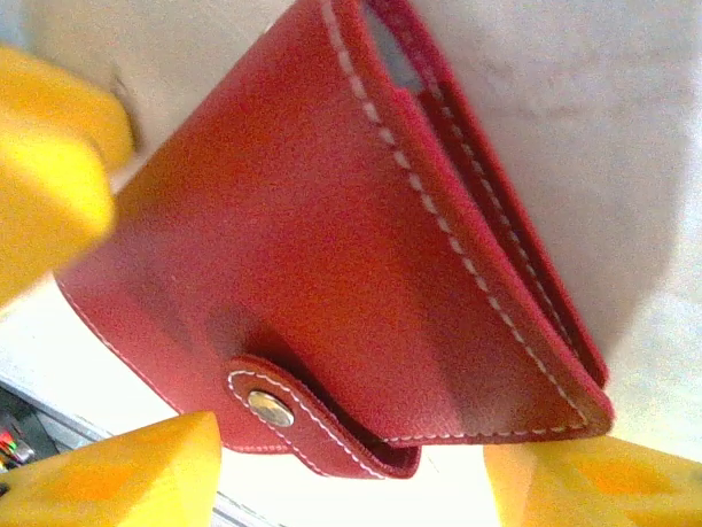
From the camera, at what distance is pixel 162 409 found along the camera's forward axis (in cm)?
17.3

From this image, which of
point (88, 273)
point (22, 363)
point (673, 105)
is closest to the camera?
point (673, 105)

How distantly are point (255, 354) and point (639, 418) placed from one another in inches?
2.75

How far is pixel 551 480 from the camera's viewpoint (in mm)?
65

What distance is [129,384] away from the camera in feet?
0.57

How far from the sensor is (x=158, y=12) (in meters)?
0.08

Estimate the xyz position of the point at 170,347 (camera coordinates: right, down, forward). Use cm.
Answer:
(-4.1, 1.9, 10.1)

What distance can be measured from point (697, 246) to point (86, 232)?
88 mm

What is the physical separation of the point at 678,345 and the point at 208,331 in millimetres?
81

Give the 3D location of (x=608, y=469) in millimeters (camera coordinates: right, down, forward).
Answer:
(40, 32, 70)

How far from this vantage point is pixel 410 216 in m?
0.06

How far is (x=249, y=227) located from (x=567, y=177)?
0.05m

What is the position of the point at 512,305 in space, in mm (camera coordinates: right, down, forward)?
(20, 5, 57)

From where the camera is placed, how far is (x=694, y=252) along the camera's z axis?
6.2 centimetres

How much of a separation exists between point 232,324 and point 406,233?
4.2 centimetres

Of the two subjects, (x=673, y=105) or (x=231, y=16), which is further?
(x=231, y=16)

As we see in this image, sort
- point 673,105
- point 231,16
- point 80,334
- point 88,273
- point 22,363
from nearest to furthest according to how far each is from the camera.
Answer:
point 673,105 → point 231,16 → point 88,273 → point 80,334 → point 22,363

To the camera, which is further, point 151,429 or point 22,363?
point 22,363

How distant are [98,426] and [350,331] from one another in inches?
8.20

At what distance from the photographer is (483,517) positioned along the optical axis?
0.376 feet

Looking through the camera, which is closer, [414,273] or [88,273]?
[414,273]

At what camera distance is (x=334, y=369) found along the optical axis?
3.11 inches

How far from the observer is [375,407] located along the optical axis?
0.266ft
